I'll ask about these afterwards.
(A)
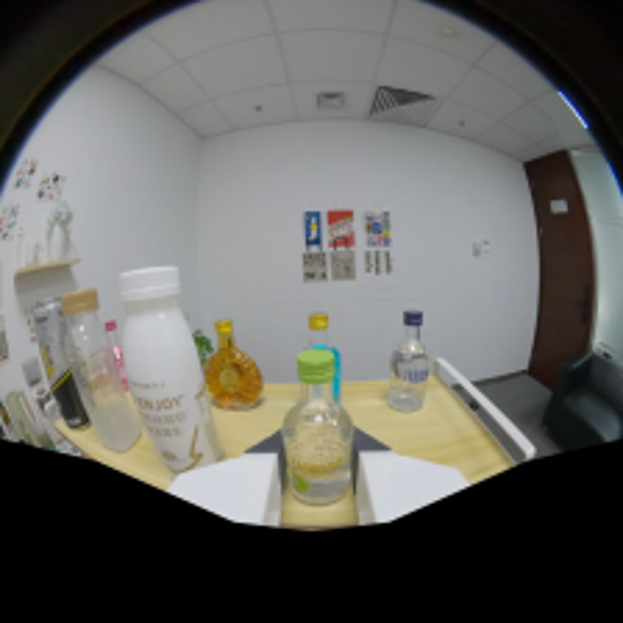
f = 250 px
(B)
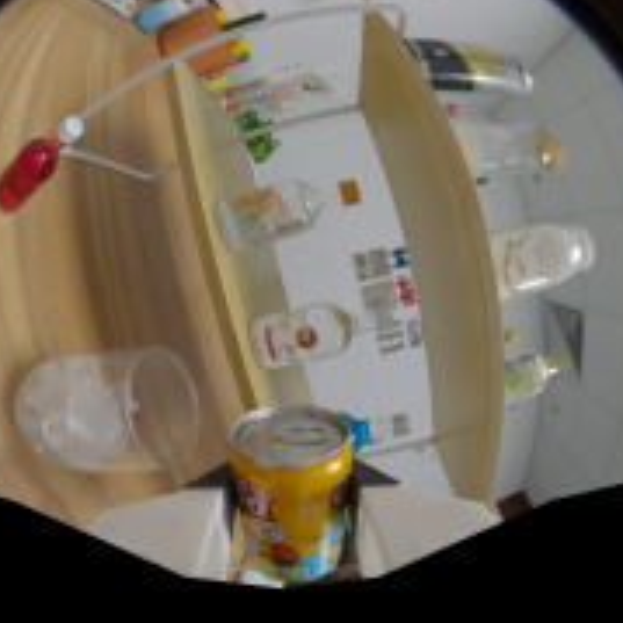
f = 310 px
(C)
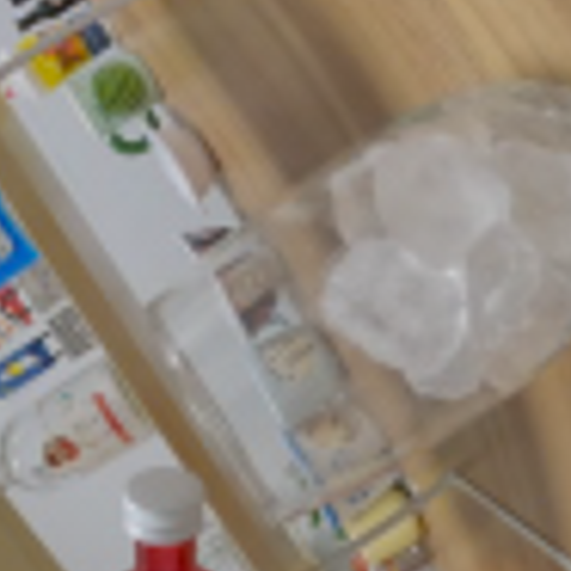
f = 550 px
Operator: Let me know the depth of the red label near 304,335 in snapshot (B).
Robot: 0.20 m
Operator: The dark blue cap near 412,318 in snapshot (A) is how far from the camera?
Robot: 0.21 m
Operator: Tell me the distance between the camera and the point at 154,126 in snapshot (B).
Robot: 0.40 m
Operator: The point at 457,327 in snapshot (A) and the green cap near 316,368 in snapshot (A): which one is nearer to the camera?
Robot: the green cap near 316,368 in snapshot (A)
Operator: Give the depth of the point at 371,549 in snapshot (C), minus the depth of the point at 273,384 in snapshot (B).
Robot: 0.39 m
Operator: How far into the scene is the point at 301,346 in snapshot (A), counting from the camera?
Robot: 1.99 m
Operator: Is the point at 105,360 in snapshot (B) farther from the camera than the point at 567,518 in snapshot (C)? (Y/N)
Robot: N
